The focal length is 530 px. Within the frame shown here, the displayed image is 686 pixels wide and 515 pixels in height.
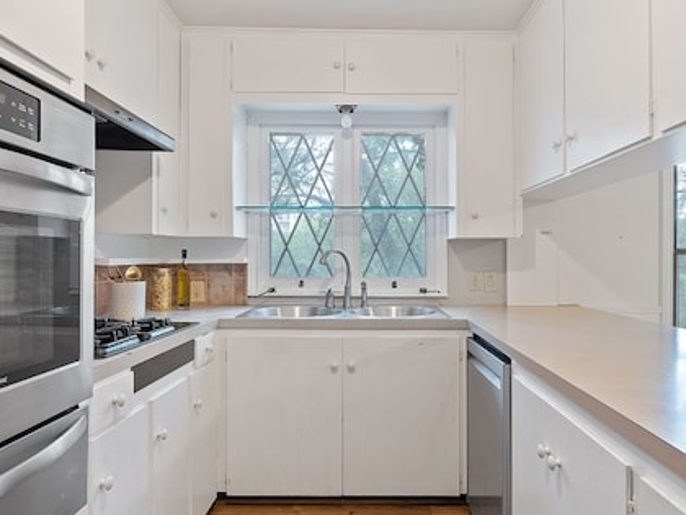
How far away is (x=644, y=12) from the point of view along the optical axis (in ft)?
4.72

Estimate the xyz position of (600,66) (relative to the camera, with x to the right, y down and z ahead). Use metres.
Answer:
(0.85, -0.63, 1.72)

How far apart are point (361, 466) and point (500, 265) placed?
1.28m

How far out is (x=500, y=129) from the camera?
8.52 ft

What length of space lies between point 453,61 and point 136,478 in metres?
2.21

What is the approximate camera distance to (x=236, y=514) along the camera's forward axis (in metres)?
2.28

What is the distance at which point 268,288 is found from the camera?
291cm

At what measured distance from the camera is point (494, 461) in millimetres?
1764

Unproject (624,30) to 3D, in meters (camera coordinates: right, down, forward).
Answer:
(0.84, -0.67, 1.55)

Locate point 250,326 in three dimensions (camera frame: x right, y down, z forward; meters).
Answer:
(-0.40, 0.30, 2.34)

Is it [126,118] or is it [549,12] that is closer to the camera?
[126,118]

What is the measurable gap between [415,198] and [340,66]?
0.81 metres

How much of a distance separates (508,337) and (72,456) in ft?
4.15

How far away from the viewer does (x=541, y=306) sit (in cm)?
270

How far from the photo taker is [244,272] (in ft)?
9.50

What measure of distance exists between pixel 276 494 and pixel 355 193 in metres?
1.55

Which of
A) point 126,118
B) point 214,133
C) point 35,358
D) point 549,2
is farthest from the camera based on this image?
point 214,133

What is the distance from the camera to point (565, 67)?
6.56ft

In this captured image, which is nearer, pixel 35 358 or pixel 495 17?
pixel 35 358

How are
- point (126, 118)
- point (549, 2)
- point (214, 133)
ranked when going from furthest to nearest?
point (214, 133) > point (549, 2) > point (126, 118)

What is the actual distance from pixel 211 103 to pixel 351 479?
1871 mm

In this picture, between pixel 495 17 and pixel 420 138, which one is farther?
pixel 420 138

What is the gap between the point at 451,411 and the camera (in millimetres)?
2287
